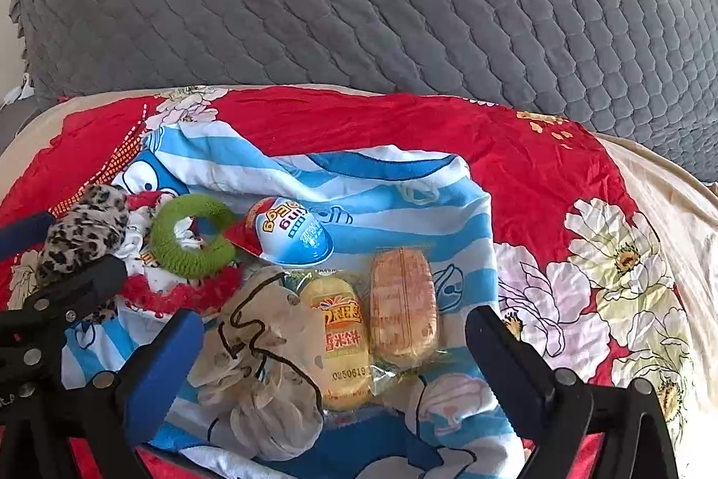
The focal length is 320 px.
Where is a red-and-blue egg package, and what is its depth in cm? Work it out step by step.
Pixel: (292, 234)
Endpoints: (246, 214), (329, 256)
Span in the image = √((329 − 246)² + (256 − 214)²) = 93 px
True span ≈ 6.2 cm
Distance from the camera = focal length × true span ÷ span in the image = 320 × 6.2 ÷ 93 = 21.3 cm
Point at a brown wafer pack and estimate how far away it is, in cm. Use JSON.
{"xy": [402, 307], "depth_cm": 17.3}
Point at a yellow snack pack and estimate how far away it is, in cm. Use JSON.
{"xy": [339, 333], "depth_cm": 17.1}
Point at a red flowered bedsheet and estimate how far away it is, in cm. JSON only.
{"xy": [548, 176], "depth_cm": 27.4}
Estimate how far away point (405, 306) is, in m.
0.172
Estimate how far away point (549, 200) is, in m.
0.257
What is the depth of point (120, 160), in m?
0.302
